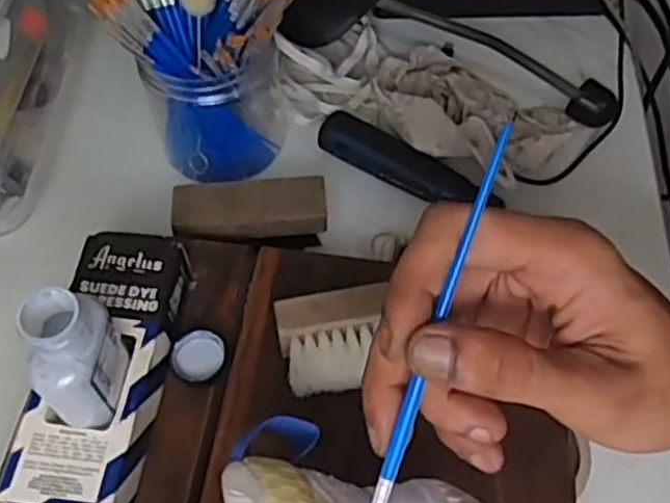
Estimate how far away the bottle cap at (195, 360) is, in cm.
40.1
